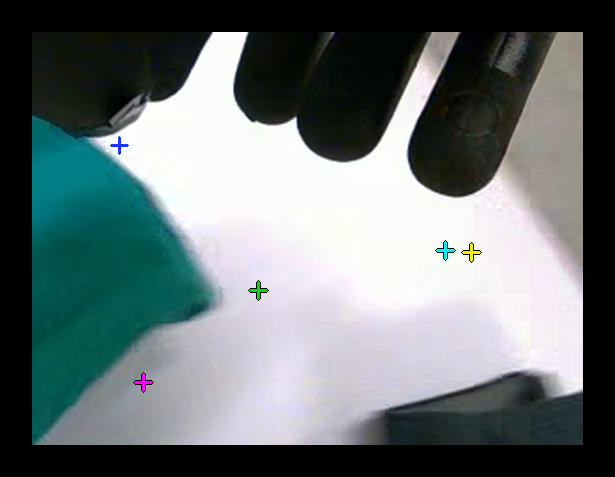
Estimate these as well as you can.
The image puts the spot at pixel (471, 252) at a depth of 68.6 centimetres.
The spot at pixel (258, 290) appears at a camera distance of 46.1 centimetres.
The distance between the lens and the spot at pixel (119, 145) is 43.2 centimetres.
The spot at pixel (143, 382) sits 37.3 centimetres from the camera.
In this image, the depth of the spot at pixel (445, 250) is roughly 65.4 centimetres.
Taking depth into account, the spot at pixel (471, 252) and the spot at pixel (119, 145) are 38.0 centimetres apart.
